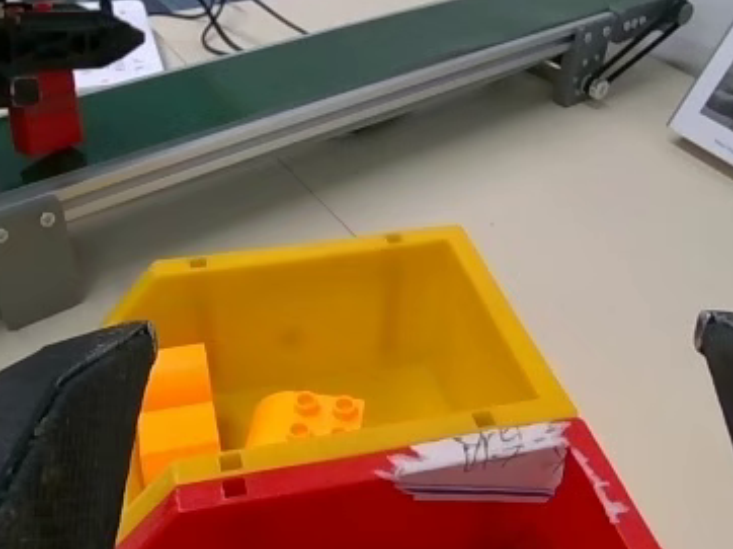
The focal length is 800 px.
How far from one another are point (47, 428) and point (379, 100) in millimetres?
477

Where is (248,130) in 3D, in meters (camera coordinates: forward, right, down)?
(0.459, -0.068, -0.083)

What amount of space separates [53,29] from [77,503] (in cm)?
35.9

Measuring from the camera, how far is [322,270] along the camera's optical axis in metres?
0.356

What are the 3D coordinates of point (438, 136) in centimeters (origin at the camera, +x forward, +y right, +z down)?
(61.9, 5.6, -10.6)

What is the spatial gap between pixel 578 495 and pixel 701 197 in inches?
15.10

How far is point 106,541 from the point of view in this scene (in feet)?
0.274

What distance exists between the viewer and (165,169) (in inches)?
17.10

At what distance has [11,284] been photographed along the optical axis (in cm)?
39.1

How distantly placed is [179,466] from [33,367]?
172 millimetres

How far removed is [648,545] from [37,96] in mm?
332

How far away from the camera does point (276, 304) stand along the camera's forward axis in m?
0.360

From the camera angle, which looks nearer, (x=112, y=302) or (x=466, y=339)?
(x=466, y=339)

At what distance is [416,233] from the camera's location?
0.369m

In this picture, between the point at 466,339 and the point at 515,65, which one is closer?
the point at 466,339

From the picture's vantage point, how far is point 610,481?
25.2 centimetres

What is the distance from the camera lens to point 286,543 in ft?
0.825

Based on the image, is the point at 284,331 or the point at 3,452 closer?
the point at 3,452

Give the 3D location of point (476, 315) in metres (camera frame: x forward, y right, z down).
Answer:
(0.337, 0.046, 0.017)

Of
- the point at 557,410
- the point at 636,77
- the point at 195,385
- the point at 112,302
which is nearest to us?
the point at 557,410

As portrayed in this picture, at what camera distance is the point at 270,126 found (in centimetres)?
46.9

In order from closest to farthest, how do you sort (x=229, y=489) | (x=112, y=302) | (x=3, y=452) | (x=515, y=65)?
1. (x=3, y=452)
2. (x=229, y=489)
3. (x=112, y=302)
4. (x=515, y=65)

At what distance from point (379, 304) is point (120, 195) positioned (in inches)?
6.13
